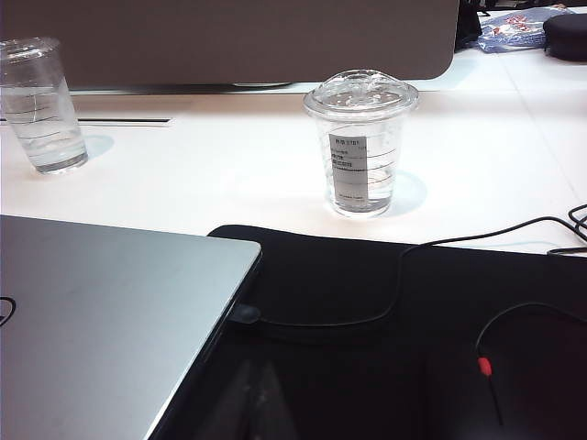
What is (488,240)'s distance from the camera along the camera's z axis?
34.6 centimetres

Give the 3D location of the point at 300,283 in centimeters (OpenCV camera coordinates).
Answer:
(0.1, 4.8, 30.9)

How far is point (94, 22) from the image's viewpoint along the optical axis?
68.8 cm

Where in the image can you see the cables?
(400, 273)

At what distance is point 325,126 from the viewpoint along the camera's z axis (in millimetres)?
343

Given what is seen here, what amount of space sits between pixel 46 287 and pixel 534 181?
1.454 feet

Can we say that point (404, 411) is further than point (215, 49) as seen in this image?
No

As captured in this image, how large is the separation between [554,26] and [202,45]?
63.2 cm

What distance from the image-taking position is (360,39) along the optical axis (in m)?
0.646

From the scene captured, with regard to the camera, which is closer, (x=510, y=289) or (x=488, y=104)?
(x=510, y=289)

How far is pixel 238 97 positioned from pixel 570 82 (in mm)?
536

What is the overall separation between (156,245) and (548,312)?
0.931 feet

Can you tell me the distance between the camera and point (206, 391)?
0.789 ft

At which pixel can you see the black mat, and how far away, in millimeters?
(385,368), 244 millimeters

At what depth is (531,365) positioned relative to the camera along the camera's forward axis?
9.35 inches

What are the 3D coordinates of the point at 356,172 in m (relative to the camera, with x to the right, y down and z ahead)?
(0.049, -0.039, 0.355)

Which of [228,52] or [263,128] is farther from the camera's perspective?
[228,52]

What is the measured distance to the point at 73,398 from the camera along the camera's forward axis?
0.224 m

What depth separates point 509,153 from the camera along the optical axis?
0.475m
